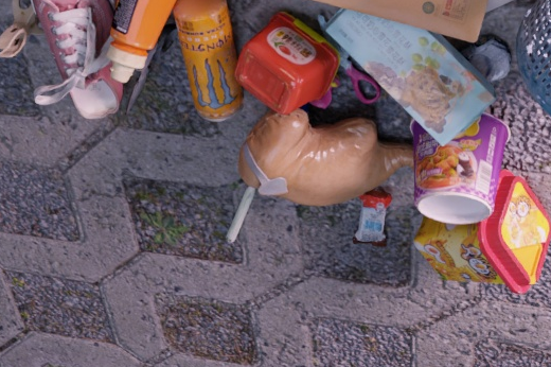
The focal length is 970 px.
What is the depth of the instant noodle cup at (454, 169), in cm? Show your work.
Edges: (482, 114), (482, 220)
Physical span: about 11.5 cm
Span in the image = 220 - 114 = 106 px
Depth = focal length * physical span / span in the image = 970 * 11.5 / 106 = 105.2 cm
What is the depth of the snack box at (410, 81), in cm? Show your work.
Edges: (339, 9), (464, 130)
Physical span: about 17.7 cm
Span in the image = sqrt((464 - 339)^2 + (130 - 9)^2) = 174 px
Depth = focal length * physical span / span in the image = 970 * 17.7 / 174 = 98.7 cm
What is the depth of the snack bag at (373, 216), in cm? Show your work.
Edges: (377, 188), (369, 244)
Physical span: about 7.0 cm
Span in the image = sqrt((377 - 369)^2 + (244 - 188)^2) = 57 px
Depth = focal length * physical span / span in the image = 970 * 7.0 / 57 = 119.1 cm
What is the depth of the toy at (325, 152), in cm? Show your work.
Edges: (242, 145), (413, 164)
Physical span: about 19.7 cm
Span in the image = sqrt((413 - 242)^2 + (164 - 145)^2) = 172 px
Depth = focal length * physical span / span in the image = 970 * 19.7 / 172 = 111.1 cm
